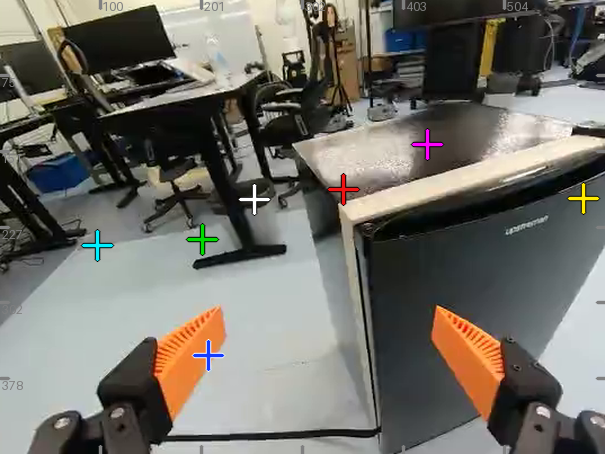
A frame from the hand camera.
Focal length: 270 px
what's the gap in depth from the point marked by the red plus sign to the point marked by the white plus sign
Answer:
Roughly 1109 mm.
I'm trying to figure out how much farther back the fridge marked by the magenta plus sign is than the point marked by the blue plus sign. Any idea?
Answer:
The gap is 319 mm.
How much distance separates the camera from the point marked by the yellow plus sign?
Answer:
341 mm.
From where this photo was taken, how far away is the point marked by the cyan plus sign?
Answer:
The camera is 2185 mm from the point marked by the cyan plus sign.
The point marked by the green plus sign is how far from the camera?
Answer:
Around 1928 mm.
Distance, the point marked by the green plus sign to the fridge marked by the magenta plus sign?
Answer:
I get 1728 mm.
